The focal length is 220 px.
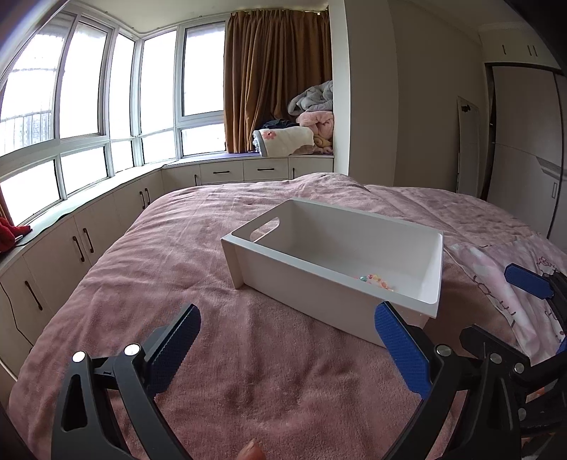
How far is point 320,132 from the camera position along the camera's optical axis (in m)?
1.614

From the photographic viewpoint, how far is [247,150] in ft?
6.303

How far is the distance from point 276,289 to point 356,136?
1327mm

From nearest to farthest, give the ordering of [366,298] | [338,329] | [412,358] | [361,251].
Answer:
[412,358]
[366,298]
[338,329]
[361,251]

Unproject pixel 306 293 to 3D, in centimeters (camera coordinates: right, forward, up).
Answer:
(2.6, 26.6, -6.1)

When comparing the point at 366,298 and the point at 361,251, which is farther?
the point at 361,251

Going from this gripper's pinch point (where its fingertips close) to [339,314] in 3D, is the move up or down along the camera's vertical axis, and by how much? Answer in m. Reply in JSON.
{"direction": "down", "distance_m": 0.052}

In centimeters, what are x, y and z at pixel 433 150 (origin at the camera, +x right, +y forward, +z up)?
(127.0, 142.0, 80.0)

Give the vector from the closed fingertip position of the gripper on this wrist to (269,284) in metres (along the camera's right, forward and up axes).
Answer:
(-0.022, 0.181, -0.023)

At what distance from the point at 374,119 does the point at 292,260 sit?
142.2 cm

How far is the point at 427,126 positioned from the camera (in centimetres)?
132.1

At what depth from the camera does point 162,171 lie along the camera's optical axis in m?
1.538

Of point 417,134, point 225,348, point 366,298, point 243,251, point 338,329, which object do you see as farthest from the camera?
point 417,134

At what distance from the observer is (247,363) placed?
0.751 feet

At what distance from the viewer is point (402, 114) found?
1280 mm

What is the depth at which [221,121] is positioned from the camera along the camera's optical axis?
1909 millimetres

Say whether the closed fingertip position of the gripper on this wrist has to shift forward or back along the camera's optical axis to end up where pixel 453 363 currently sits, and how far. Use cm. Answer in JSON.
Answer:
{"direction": "back", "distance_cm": 7.7}

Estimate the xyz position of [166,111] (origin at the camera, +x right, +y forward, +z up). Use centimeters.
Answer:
(-130.4, 179.2, 145.7)

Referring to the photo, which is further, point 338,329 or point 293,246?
point 293,246

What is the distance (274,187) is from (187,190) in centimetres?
33.4

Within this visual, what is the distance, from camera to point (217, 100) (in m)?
1.821

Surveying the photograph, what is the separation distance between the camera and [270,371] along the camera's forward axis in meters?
0.222

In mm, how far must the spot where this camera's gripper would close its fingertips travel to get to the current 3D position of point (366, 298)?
115

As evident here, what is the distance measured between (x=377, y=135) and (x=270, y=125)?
33.10 inches

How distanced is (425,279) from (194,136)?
241.3 centimetres

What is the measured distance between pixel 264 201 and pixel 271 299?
409 mm
